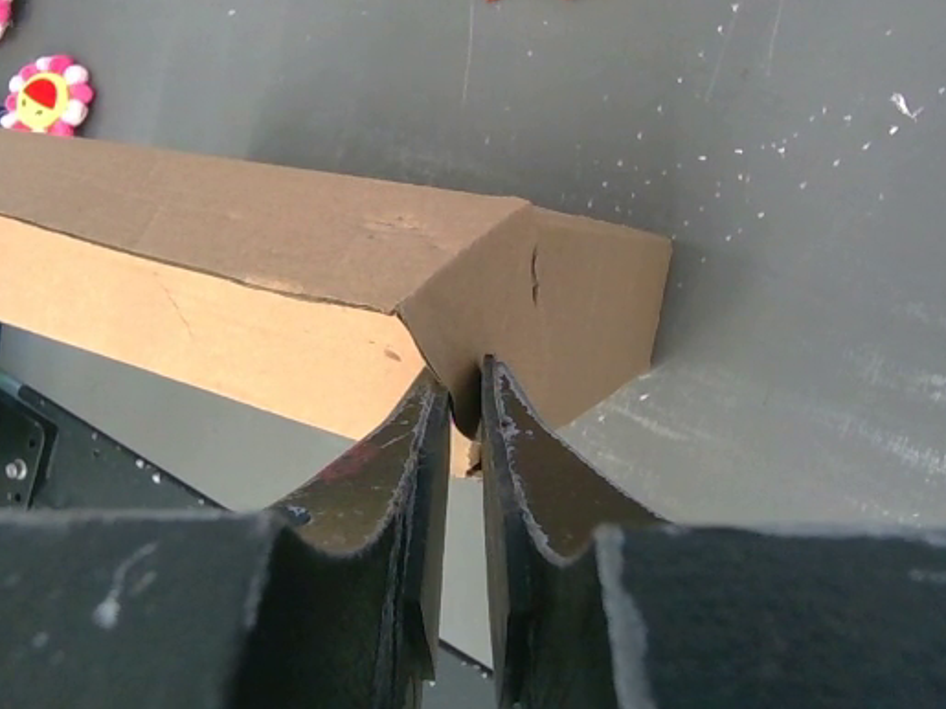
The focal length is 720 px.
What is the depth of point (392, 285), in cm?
15.1
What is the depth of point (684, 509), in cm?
32.3
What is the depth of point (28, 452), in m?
0.489
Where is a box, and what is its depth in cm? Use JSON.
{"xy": [291, 291], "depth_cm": 16.1}
